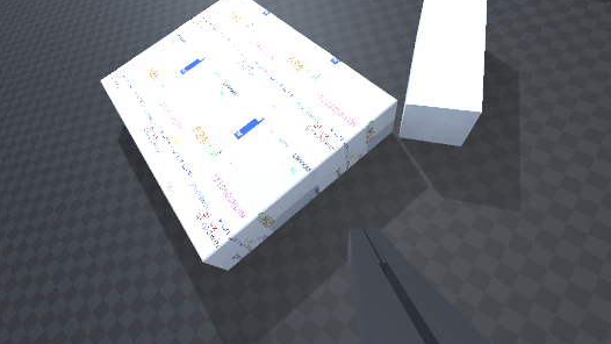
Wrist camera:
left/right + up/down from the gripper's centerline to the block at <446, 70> Right by 5.4 centimetres / up by 7.0 centimetres.
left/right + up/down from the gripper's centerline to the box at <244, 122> Left by 5.5 centimetres / up by 4.1 centimetres.
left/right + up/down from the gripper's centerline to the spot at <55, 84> Left by 25.3 centimetres / up by 6.1 centimetres.
